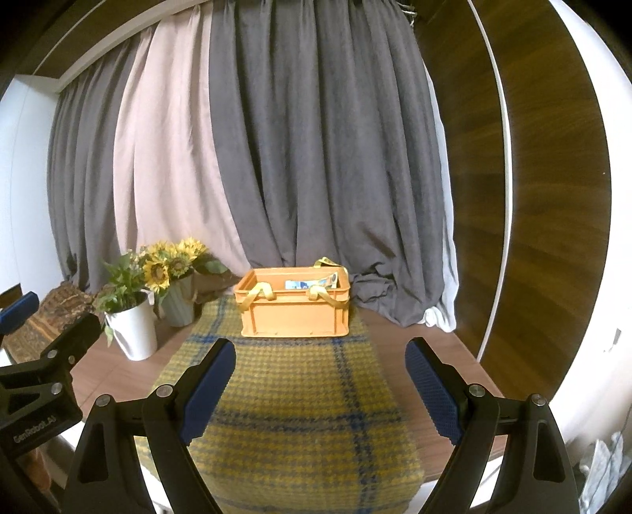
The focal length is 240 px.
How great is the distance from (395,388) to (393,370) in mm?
60

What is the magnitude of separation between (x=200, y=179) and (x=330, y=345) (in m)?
0.658

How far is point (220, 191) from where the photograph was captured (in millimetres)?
763

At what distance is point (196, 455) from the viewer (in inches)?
10.71

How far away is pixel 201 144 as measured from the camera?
2.210 ft

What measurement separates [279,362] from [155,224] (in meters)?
0.622

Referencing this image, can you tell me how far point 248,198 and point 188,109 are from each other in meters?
0.398

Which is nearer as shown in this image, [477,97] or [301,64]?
[477,97]

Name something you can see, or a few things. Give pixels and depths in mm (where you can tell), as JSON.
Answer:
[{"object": "bag", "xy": [311, 284]}, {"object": "crate", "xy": [294, 312], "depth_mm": 607}]

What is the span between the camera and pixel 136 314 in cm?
47.1

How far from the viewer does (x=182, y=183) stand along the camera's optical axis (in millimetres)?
685

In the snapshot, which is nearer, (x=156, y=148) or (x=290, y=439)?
(x=290, y=439)

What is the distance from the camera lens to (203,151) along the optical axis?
27.06 inches

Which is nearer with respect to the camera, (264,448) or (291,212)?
(264,448)

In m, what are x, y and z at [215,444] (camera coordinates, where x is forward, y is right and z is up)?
(0.302, -0.173, -0.286)

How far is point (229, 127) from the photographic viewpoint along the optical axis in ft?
2.040

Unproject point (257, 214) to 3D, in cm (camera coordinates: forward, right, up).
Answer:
(71.4, -18.8, 17.7)

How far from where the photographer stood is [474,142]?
0.444m
